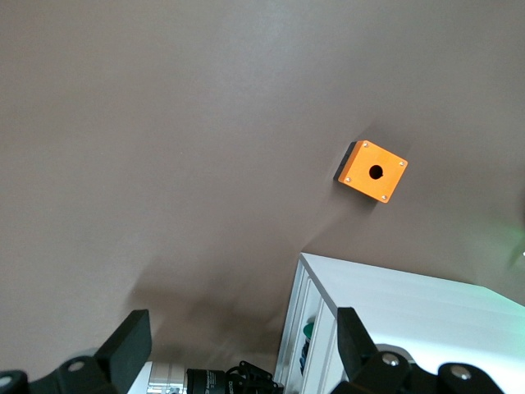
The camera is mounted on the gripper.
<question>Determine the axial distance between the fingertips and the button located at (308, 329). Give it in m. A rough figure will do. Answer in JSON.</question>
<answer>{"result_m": 0.26}</answer>
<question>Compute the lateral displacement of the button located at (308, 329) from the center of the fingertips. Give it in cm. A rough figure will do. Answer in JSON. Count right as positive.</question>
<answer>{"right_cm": 7}</answer>
